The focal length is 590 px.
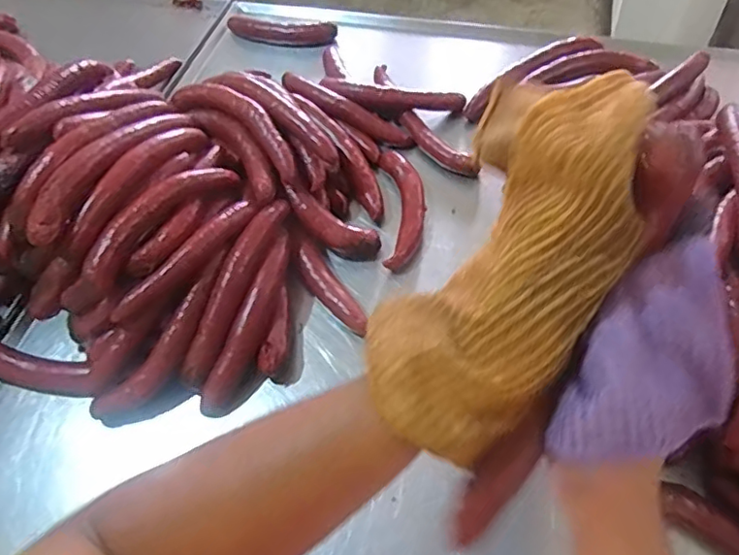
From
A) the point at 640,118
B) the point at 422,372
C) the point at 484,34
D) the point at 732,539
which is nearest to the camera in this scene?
the point at 640,118

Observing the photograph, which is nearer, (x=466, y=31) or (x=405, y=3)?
(x=466, y=31)

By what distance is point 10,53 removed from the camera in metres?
1.153

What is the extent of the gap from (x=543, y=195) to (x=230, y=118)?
68.2cm

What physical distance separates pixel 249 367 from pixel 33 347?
329 mm

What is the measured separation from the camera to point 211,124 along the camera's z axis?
91.6 centimetres

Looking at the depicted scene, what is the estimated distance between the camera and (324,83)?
1.002 metres

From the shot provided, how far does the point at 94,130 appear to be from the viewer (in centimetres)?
79.7

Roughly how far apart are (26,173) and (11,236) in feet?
0.272

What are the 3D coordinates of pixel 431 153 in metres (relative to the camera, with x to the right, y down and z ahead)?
(0.104, -0.207, 0.968)

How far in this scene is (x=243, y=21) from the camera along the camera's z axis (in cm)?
117.7

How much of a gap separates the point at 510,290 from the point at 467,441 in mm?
96

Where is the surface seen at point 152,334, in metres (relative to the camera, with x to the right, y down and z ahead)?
(-0.273, 0.070, 0.784)

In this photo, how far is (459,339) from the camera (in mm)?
352

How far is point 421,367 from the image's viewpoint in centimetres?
35.5

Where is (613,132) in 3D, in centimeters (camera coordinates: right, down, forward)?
(12.8, -7.6, 29.6)

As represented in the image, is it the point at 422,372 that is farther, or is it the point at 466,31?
the point at 466,31

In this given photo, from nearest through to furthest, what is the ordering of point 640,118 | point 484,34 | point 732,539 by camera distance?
point 640,118, point 732,539, point 484,34

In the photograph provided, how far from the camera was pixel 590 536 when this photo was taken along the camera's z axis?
1.101ft

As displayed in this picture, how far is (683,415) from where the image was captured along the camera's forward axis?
12.37 inches

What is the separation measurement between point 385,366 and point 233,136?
63.9 centimetres

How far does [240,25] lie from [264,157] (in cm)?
46.0

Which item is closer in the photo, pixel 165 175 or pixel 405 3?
pixel 165 175
